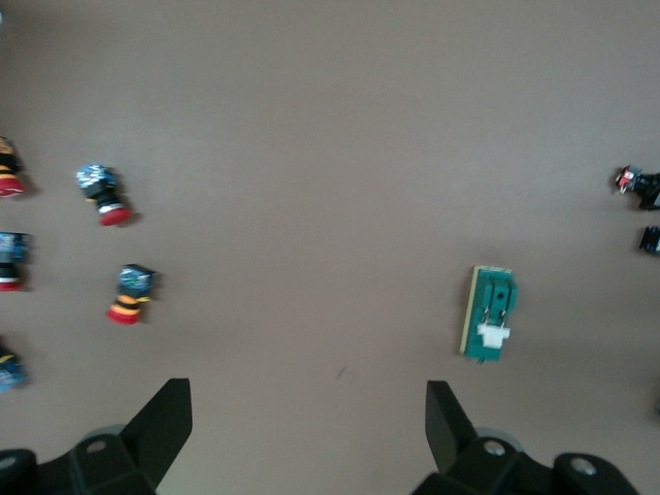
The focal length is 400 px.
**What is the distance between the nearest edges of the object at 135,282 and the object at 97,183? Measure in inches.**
2.2 inches

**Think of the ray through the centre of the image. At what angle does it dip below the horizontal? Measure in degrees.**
86 degrees

